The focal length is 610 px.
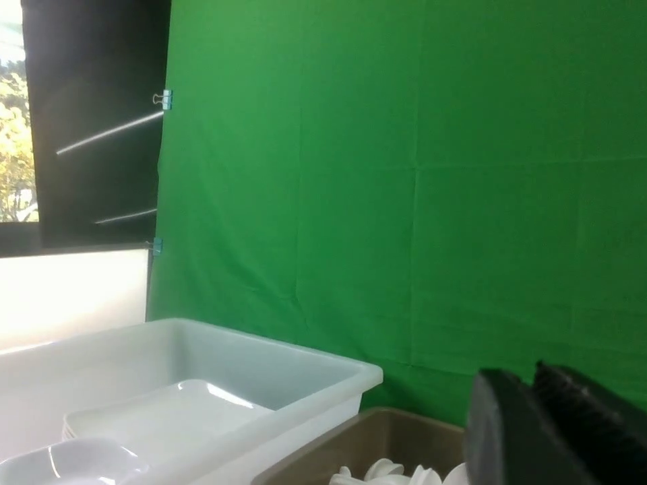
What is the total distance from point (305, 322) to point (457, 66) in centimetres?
40.1

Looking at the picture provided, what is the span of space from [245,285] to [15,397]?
35.3 cm

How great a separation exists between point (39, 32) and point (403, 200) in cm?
98.6

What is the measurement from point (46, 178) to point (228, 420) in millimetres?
807

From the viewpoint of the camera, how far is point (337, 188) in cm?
85.2

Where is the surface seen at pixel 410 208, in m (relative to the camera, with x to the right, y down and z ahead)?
(0.111, -0.043, 0.787)

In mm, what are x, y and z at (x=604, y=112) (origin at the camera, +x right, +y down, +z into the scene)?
(295, -136, 659)

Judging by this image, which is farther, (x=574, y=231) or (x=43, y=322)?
(x=43, y=322)

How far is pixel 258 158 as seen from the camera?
36.89 inches

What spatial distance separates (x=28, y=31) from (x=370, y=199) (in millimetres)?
951

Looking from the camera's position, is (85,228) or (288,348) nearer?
(288,348)

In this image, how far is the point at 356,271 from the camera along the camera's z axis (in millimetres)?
834

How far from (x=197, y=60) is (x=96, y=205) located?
53.0 centimetres

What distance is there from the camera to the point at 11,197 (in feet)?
4.258

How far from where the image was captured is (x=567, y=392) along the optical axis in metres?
0.099

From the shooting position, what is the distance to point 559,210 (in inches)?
27.00

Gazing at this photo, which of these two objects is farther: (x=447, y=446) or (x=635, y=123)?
(x=447, y=446)

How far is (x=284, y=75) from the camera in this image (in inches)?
35.79

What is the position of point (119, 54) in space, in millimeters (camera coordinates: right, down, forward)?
(-461, -424, 1379)

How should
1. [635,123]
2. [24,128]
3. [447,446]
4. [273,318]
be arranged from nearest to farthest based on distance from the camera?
1. [635,123]
2. [447,446]
3. [273,318]
4. [24,128]

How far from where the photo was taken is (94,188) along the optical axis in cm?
138.5

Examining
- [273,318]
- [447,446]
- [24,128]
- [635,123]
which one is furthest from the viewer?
[24,128]

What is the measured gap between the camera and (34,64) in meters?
1.322
